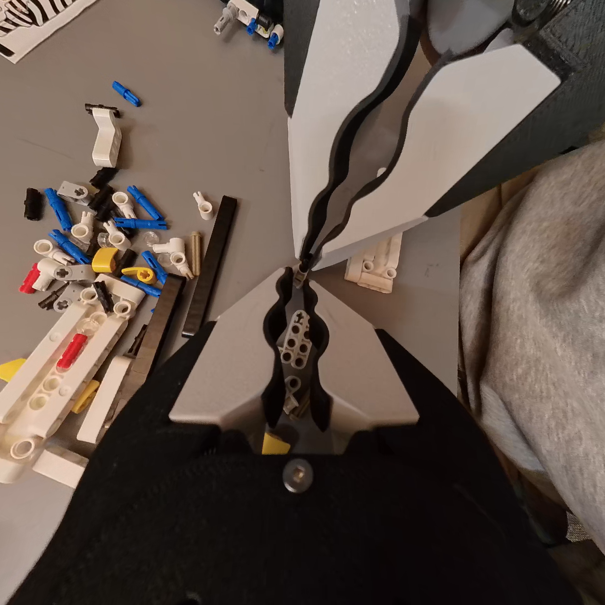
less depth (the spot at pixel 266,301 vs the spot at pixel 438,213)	The spot at pixel 438,213.
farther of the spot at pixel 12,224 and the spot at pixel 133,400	The spot at pixel 12,224.
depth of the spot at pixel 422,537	1.7 inches.
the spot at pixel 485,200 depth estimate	10.9 inches.
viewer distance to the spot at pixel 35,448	4.0 inches.
